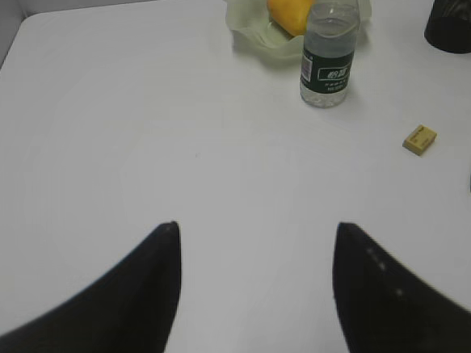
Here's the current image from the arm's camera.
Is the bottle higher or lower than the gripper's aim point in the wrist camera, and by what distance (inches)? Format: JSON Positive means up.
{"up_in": 0.8}
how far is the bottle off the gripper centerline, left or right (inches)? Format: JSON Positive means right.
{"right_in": 3.3}
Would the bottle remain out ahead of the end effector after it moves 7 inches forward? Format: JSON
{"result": true}
